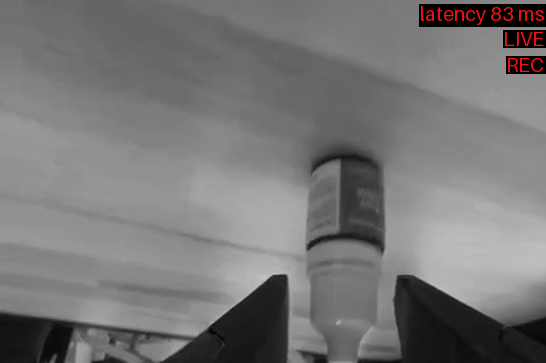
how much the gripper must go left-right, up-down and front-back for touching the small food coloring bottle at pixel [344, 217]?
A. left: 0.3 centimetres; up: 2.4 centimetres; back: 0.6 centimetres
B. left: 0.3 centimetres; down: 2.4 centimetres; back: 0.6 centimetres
A
